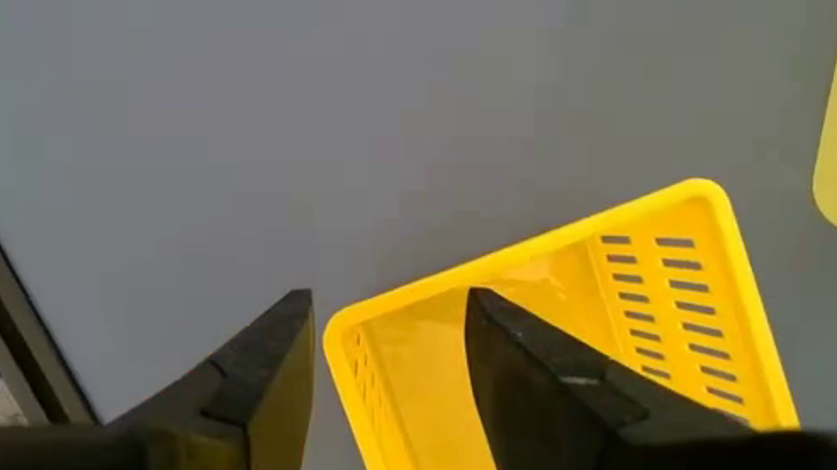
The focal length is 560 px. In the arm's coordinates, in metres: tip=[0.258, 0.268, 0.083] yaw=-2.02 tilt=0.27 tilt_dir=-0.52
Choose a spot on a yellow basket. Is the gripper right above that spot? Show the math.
Yellow basket: at (651, 284)
Spot straight below the gripper: (383, 290)
Gap right in the image ≈ 0.090 m
Gap up in the image ≈ -0.005 m
Image right, in the arm's axes = (cos(yaw), sin(yaw)) = (cos(-2.02), sin(-2.02)) = (-0.434, -0.901)
Image up, in the arm's axes = (-sin(yaw), cos(yaw)) = (0.901, -0.434)
Move = gap right × image right + gap up × image up = 0.090 × (-0.434, -0.901) + (-0.005) × (0.901, -0.434) = (-0.044, -0.079) m
Target = tip + move = (0.258, 0.268) + (-0.044, -0.079) = (0.214, 0.189) m
Length of the move = √((-0.044)² + (-0.079)²) = 0.090 m
Lined up (within 0.02 m)? 0.090 ≥ 0.02, so no
